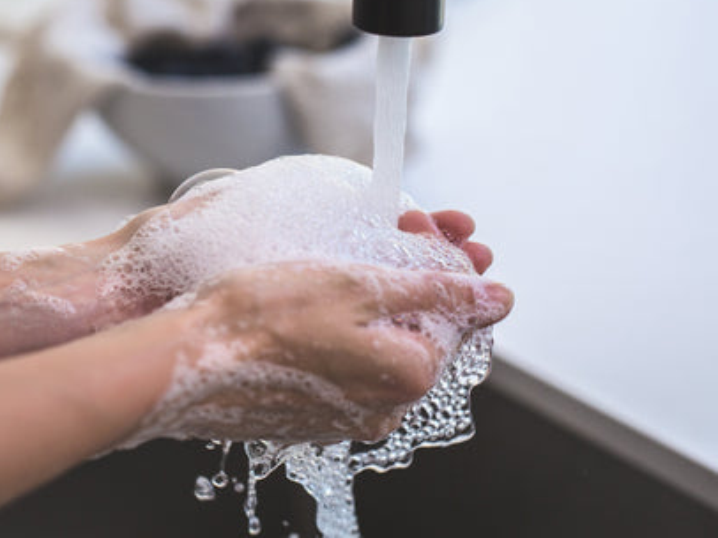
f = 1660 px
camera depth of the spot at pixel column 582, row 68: 5.5 ft
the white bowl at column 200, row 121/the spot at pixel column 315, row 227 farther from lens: the white bowl at column 200, row 121
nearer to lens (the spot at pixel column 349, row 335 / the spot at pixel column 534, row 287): the spot at pixel column 349, row 335
